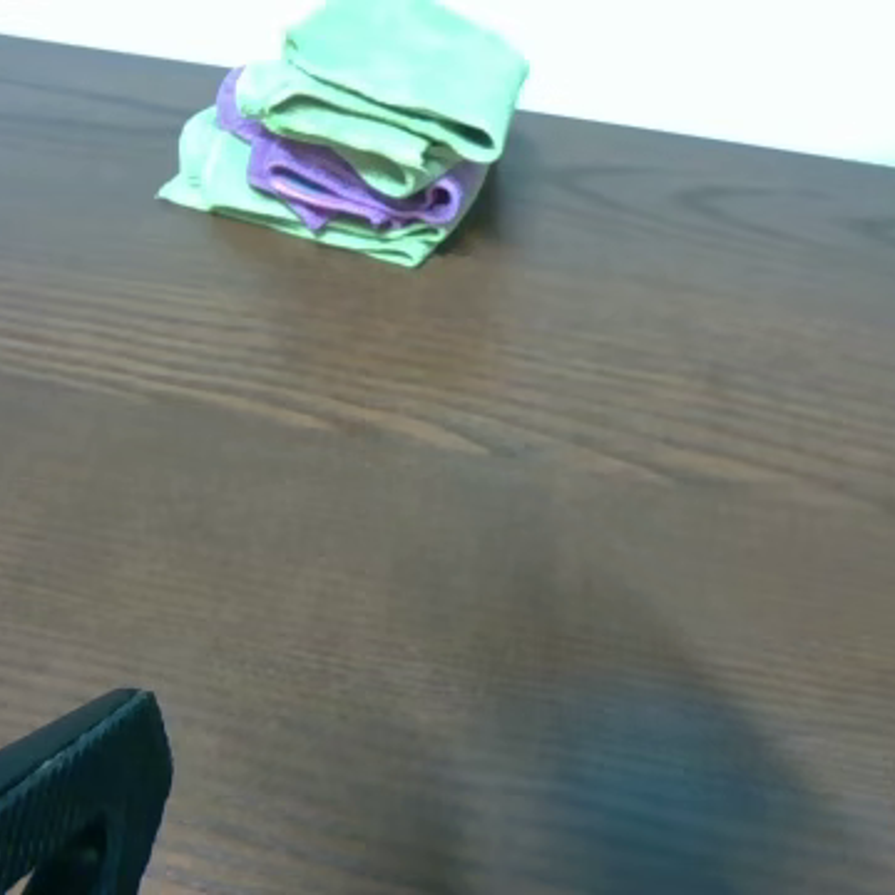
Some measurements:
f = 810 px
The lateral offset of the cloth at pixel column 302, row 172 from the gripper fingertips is 10.9 centimeters to the left.
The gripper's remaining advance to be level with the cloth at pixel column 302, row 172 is 33.1 centimeters.
